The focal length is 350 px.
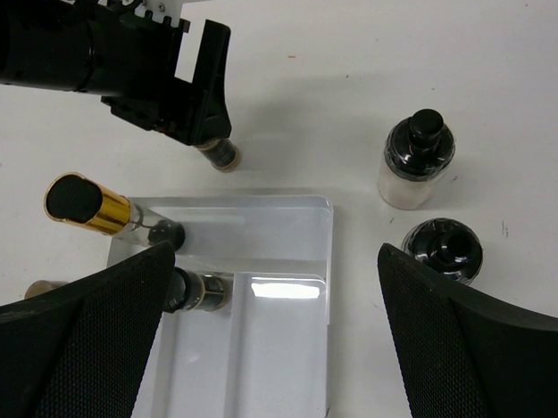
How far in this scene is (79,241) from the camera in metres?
0.484

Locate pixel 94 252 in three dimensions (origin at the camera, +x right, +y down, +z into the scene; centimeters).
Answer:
(-24.8, 5.9, 47.4)

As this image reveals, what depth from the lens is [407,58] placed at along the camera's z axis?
0.450 m

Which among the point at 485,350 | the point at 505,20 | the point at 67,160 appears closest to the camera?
the point at 485,350

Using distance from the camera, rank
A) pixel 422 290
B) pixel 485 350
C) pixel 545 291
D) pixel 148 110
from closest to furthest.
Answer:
pixel 485 350
pixel 422 290
pixel 148 110
pixel 545 291

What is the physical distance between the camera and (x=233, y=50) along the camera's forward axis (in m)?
0.517

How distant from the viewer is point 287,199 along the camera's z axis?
0.423m

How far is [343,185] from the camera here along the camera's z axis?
16.65 inches

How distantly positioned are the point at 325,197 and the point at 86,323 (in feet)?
1.155

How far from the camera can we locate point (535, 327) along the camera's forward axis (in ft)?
0.194

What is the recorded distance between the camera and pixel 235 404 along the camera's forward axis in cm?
37.8

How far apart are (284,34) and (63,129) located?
369mm

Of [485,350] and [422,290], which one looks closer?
[485,350]

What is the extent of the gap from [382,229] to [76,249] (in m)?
0.404

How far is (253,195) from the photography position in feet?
1.417

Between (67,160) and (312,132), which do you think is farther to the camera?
(67,160)

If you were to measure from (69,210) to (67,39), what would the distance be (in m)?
0.138

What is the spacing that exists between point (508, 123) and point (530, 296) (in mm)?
197

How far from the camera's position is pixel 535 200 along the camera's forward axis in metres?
0.369

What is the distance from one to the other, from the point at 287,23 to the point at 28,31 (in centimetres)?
39.2

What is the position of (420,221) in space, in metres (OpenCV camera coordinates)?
(0.160, 0.014, 0.391)

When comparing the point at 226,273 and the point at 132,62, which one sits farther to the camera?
the point at 226,273

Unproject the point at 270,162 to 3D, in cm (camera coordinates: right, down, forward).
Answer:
(-1.1, -6.0, 45.3)
